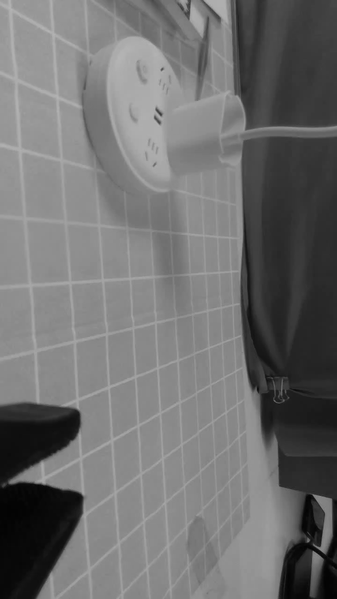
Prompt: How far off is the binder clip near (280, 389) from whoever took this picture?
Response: The distance from the camera to the binder clip near (280, 389) is 654 millimetres.

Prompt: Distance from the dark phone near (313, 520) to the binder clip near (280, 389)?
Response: The 3D distance between the binder clip near (280, 389) and the dark phone near (313, 520) comes to 479 millimetres.

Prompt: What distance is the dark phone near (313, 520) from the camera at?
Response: The camera is separated from the dark phone near (313, 520) by 947 millimetres.

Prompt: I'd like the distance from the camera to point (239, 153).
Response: From the viewpoint of this photo, point (239, 153) is 405 millimetres away.

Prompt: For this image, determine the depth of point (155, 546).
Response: In this image, the depth of point (155, 546) is roughly 450 millimetres.

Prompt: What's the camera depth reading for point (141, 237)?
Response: Point (141, 237) lies at roughly 427 millimetres from the camera.

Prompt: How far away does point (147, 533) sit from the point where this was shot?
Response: From the lens, point (147, 533) is about 438 millimetres away.

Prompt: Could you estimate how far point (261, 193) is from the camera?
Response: Point (261, 193) has a depth from the camera of 630 millimetres.

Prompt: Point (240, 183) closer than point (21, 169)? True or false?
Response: False.

